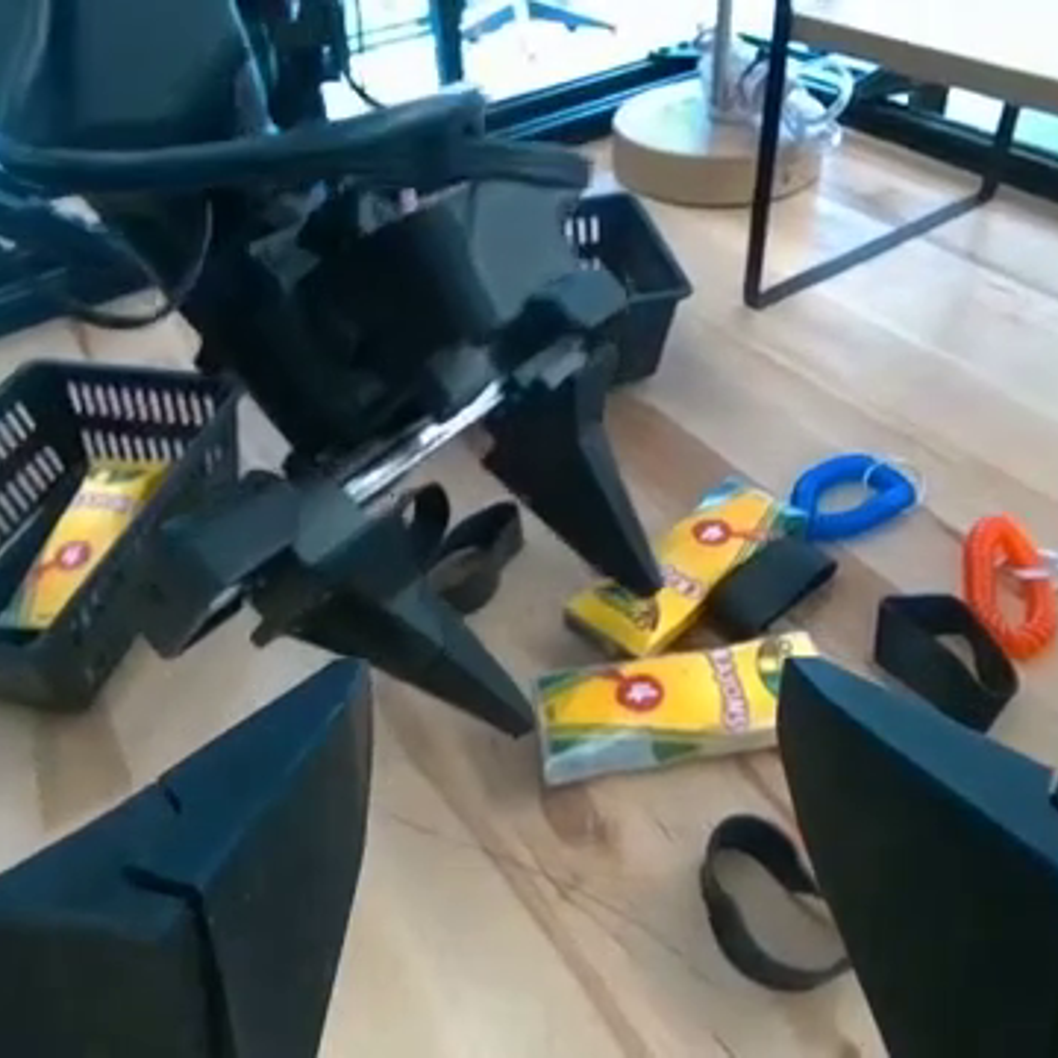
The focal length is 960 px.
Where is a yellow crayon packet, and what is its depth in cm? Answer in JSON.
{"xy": [639, 715], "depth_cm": 30.2}
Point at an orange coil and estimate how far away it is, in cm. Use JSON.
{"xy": [997, 545], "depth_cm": 36.0}
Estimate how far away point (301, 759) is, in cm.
7.7
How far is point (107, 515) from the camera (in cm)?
39.4
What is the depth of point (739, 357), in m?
0.481
